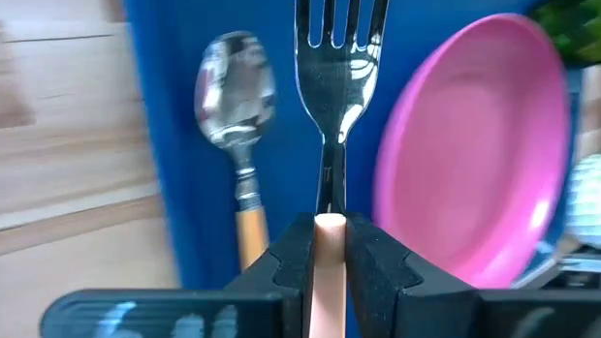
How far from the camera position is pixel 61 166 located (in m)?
0.151

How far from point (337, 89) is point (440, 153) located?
0.668 feet

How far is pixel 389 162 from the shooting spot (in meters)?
0.202

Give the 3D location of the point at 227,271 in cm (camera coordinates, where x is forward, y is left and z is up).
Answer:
(19.7, 4.6, -6.5)

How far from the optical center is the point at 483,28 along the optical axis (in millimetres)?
237

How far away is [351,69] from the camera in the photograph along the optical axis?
0.097m

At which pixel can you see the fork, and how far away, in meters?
(340, 62), 0.097 meters

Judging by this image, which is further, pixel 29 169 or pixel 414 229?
pixel 414 229

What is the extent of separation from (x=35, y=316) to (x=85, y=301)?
6.83 inches

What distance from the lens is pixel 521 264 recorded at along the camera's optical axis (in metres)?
0.292

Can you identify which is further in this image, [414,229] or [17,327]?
[414,229]

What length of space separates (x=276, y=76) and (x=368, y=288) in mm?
149

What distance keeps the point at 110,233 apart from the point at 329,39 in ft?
0.490

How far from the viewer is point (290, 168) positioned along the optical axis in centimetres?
20.8

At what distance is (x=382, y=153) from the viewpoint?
21.2cm

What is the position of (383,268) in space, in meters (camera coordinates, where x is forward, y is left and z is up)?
(0.067, -0.018, -0.022)

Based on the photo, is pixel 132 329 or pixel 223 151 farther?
pixel 223 151

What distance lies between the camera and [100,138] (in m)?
0.156
